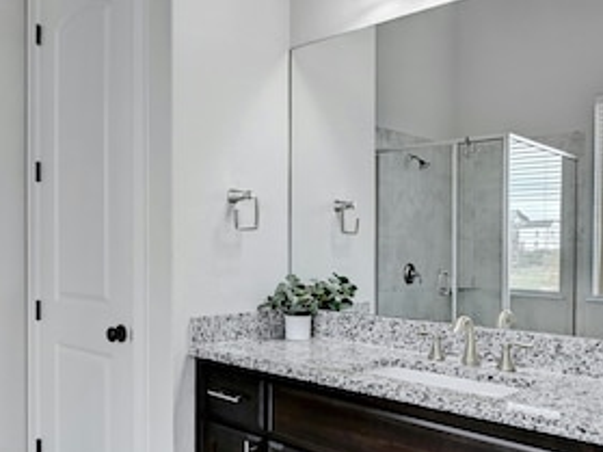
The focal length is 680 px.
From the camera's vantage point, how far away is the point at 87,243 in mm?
2445

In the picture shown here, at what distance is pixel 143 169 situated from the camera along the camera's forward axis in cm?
220

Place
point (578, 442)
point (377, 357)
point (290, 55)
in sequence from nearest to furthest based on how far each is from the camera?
1. point (578, 442)
2. point (377, 357)
3. point (290, 55)

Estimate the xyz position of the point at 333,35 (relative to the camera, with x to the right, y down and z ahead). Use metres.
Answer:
(0.10, -0.66, 2.51)

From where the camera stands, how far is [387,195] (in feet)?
8.00

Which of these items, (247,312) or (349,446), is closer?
(349,446)

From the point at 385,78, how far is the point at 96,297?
126cm

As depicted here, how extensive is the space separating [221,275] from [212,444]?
557 millimetres

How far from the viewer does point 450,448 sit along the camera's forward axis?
1570mm

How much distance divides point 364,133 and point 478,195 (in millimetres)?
473

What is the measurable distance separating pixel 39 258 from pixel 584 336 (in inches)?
76.8

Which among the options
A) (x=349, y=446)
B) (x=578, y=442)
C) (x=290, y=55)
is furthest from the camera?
(x=290, y=55)

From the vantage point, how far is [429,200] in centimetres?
233

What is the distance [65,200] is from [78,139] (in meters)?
0.24

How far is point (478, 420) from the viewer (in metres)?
1.54

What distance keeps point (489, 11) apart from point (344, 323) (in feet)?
3.49

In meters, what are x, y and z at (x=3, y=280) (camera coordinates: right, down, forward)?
(-1.23, 0.22, 2.64)

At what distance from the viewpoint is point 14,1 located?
2736 mm

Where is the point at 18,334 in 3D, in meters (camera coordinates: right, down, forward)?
(-1.19, 0.45, 2.68)

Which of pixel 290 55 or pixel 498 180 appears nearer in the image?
pixel 498 180

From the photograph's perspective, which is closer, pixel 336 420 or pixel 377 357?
pixel 336 420

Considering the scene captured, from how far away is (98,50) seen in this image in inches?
96.1

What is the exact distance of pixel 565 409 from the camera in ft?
4.96
